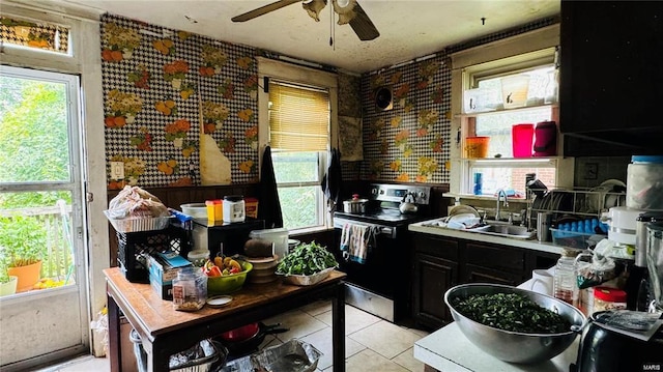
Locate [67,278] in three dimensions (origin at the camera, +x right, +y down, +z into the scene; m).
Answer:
(-2.02, 0.71, 2.58)

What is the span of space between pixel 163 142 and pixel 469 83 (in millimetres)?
2814

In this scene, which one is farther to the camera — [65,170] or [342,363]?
[65,170]

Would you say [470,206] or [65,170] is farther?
[470,206]

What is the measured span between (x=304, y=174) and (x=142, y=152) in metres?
1.67

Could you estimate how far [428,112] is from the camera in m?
3.49

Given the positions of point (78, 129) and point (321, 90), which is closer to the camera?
point (78, 129)

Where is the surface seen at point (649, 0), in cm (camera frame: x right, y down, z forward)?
(43, -25, 45)

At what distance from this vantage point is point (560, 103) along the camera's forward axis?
535 mm

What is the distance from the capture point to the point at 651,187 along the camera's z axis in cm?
115

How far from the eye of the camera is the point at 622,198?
7.23 ft

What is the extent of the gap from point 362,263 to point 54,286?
2479mm

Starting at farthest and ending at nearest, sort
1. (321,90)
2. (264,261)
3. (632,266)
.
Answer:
(321,90) > (264,261) > (632,266)

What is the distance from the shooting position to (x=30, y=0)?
225 centimetres

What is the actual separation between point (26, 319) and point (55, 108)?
4.99ft

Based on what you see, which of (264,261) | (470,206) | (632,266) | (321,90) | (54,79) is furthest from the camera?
(321,90)

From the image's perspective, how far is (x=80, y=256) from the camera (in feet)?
8.48

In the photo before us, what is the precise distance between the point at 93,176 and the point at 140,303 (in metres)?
1.51

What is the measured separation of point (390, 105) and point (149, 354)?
3312 millimetres

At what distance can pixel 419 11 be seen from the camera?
2.49 m

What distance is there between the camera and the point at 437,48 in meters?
3.29

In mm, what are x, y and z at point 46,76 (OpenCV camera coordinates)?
(-2023, -778, 2389)

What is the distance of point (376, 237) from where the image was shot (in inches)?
122
